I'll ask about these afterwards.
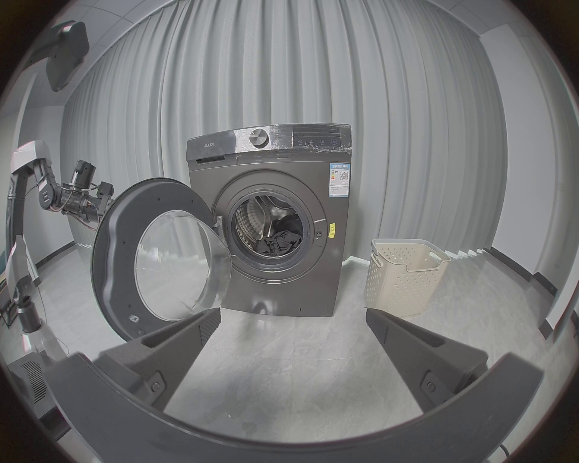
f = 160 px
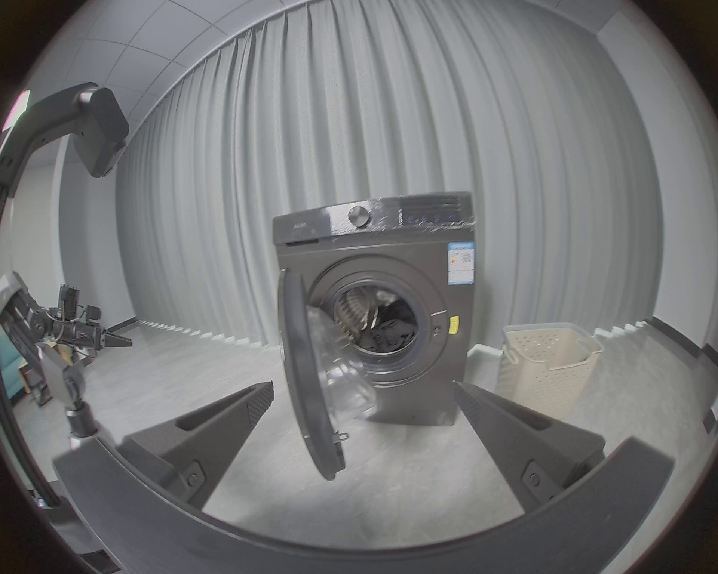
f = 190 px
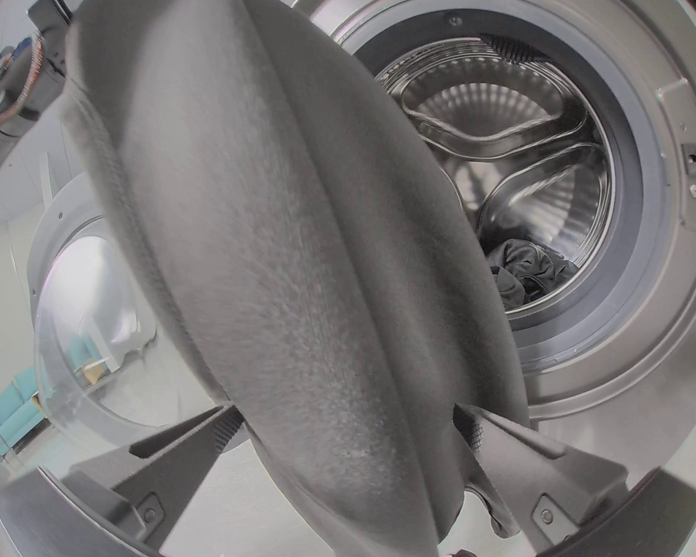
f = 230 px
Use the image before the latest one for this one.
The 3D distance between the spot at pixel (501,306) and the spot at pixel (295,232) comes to 113 centimeters.
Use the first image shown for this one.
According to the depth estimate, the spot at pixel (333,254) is 58 centimeters from the camera.
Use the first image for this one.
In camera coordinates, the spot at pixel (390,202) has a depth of 102 centimeters.
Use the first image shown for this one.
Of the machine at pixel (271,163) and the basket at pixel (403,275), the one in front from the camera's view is the machine.
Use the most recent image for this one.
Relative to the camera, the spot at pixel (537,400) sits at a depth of 16 centimeters.
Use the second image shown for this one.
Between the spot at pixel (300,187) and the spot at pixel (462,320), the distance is 109 centimeters.
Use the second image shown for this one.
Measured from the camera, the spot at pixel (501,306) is 97 centimeters away.
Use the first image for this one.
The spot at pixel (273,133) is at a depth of 44 centimeters.
